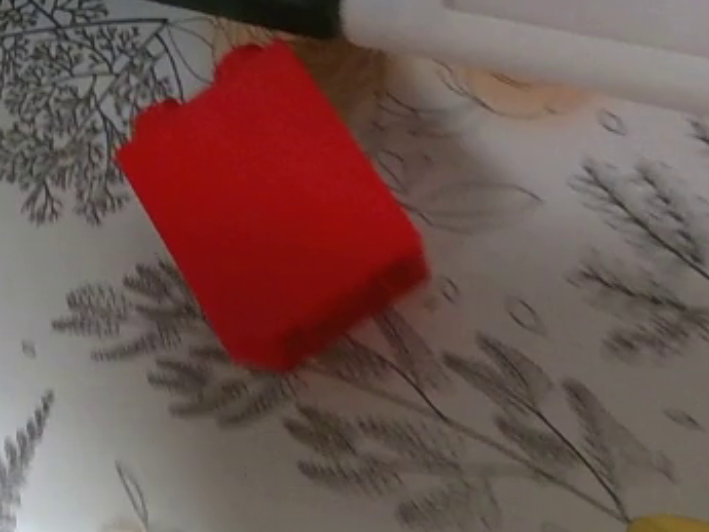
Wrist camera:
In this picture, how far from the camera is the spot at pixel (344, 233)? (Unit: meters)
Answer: Around 0.113 m.
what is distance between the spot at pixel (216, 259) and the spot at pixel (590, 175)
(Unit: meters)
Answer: Around 0.068 m.
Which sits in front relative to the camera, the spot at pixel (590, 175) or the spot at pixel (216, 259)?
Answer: The spot at pixel (216, 259).
